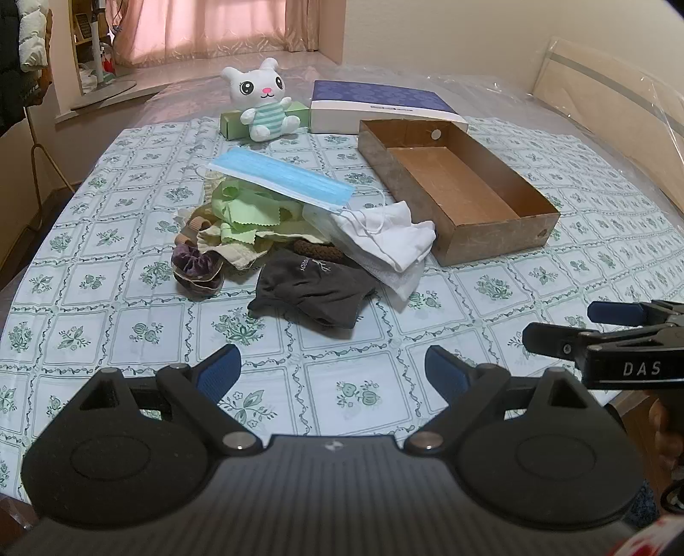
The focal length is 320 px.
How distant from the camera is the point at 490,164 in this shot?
1.696 ft

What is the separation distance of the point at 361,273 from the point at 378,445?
0.270m

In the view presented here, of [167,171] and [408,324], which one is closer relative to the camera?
[408,324]

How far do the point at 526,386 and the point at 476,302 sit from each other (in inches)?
11.28

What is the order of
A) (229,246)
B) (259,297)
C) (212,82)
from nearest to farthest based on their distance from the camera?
(259,297)
(229,246)
(212,82)

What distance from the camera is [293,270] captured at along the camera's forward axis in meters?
0.325

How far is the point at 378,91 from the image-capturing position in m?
0.735

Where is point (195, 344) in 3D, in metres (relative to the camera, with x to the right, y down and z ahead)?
(-0.134, 0.071, 0.284)

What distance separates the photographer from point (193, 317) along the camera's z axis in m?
0.305

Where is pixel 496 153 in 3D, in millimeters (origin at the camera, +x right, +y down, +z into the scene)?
(386, -281, 651)

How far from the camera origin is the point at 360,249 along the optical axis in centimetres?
32.5

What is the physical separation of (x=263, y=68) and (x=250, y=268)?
18.26 inches

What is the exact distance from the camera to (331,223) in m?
0.331

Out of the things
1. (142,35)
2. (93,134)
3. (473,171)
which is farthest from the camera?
(142,35)

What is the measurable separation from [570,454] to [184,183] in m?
0.556

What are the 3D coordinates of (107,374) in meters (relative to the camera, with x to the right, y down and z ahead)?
(-0.071, 0.032, 0.078)

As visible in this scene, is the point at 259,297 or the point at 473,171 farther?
the point at 473,171

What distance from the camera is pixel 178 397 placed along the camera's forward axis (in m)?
0.074

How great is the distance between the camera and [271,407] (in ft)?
0.830

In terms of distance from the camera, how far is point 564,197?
0.545 metres

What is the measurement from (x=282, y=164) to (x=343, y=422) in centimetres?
31.3

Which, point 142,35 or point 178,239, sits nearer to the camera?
point 178,239

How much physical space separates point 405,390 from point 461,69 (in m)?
1.691
